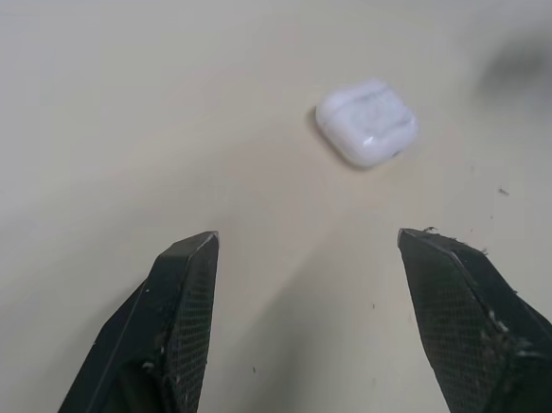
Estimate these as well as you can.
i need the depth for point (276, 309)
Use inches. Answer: 4.8 inches
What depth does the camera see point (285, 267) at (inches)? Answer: 5.2 inches
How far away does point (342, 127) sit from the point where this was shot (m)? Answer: 0.176 meters
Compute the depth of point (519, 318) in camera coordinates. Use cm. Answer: 5.9 centimeters
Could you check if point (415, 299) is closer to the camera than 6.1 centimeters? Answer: No
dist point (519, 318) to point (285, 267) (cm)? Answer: 8.2 centimeters
